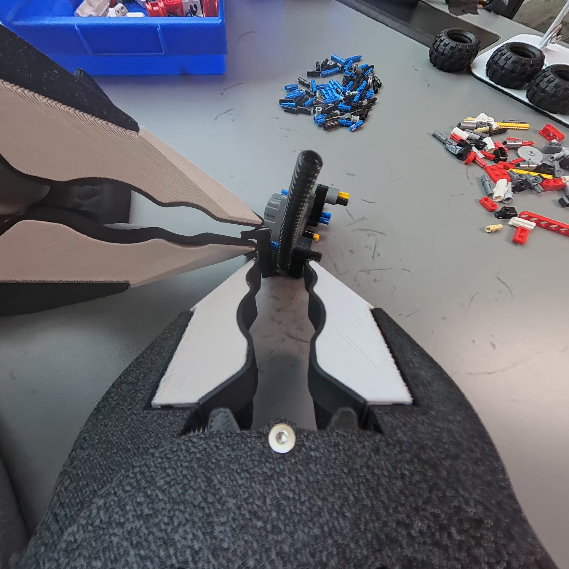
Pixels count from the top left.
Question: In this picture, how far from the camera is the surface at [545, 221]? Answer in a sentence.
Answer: The depth of the surface at [545, 221] is 20.5 cm.

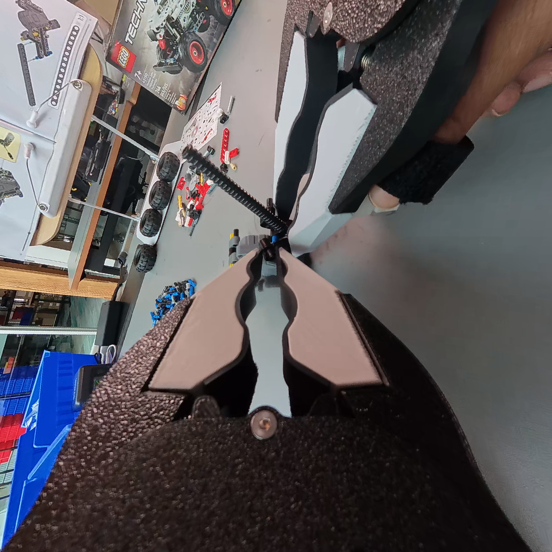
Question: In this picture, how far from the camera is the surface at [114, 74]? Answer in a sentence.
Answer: The depth of the surface at [114, 74] is 170.7 cm.

